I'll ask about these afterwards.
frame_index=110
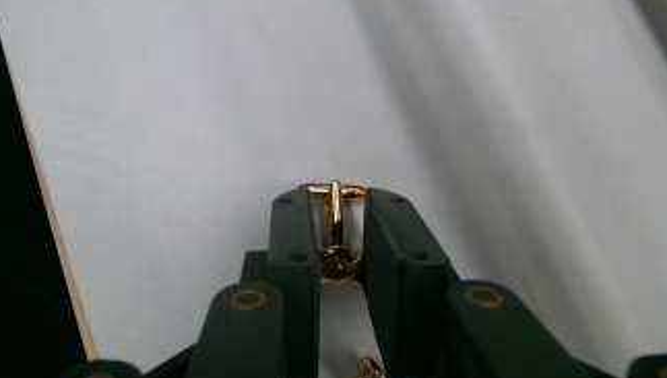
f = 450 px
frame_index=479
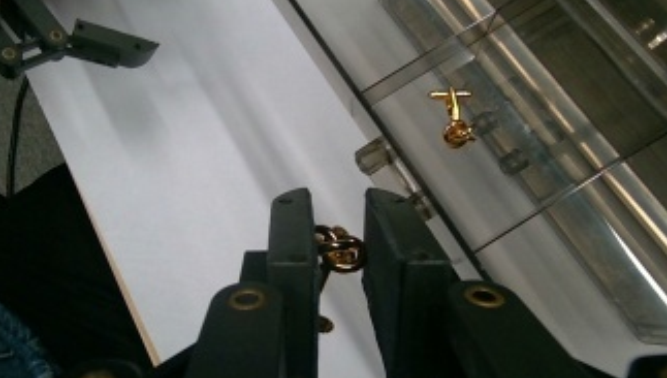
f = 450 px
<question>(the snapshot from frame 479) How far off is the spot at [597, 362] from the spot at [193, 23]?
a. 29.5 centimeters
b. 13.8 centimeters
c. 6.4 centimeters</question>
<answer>a.</answer>
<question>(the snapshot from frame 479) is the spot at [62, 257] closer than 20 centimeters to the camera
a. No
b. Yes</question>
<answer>a.</answer>
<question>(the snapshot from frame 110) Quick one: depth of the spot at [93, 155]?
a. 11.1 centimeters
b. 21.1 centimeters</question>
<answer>a.</answer>
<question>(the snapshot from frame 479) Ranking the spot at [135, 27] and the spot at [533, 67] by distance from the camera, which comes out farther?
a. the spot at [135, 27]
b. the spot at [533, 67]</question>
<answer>a.</answer>
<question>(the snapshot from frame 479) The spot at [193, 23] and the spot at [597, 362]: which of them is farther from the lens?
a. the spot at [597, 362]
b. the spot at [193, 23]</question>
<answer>b.</answer>
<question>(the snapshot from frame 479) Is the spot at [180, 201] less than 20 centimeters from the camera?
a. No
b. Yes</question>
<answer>a.</answer>
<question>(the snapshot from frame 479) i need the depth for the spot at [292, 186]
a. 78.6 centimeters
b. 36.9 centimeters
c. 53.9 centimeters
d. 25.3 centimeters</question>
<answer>d.</answer>
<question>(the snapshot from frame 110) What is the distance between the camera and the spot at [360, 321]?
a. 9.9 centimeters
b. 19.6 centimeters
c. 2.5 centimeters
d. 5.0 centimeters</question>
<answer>a.</answer>
